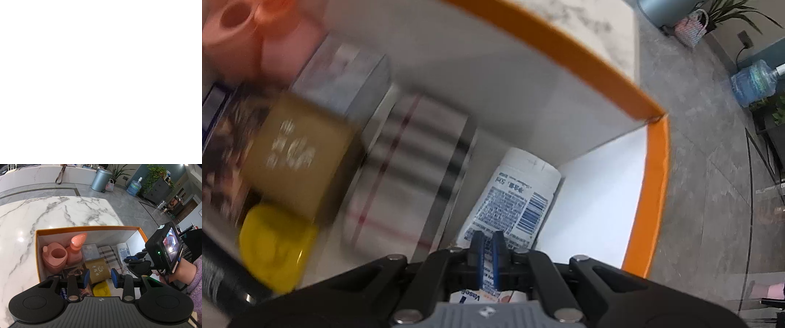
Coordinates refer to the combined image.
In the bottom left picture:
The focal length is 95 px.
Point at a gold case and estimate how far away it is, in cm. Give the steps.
Pixel: (98, 270)
Edge pixels: (93, 259), (100, 281)
Apparent span = sqrt((100 - 93)^2 + (281 - 259)^2) = 23 px
True span ≈ 5.8 cm
Depth = focal length * true span / apparent span = 95 * 5.8 / 23 = 24.0 cm
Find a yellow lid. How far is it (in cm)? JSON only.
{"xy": [101, 290], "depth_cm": 22.8}
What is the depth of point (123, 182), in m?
1.84
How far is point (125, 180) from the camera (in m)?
1.81
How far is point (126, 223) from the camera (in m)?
1.20
